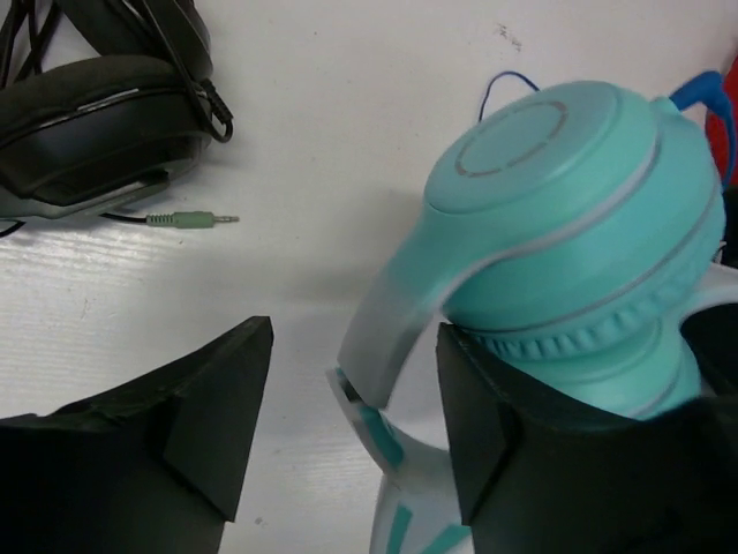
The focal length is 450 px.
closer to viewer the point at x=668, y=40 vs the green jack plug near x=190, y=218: the green jack plug near x=190, y=218
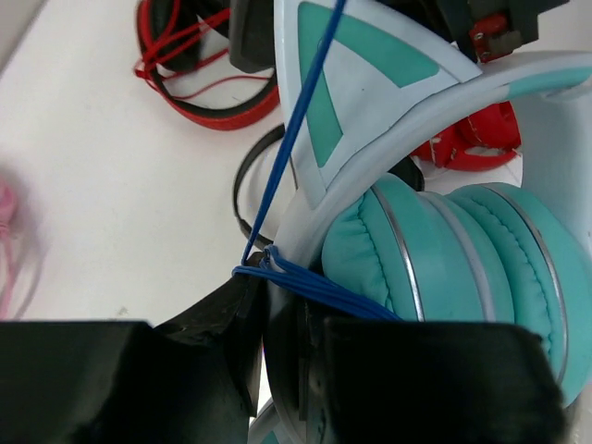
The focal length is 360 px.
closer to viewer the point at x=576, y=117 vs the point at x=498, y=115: the point at x=576, y=117
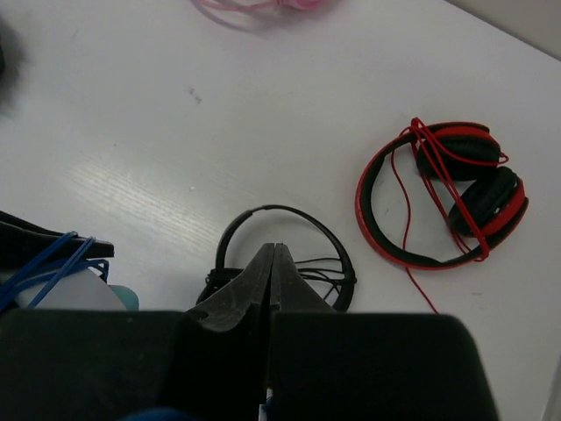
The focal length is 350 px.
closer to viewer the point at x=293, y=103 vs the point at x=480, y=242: the point at x=480, y=242
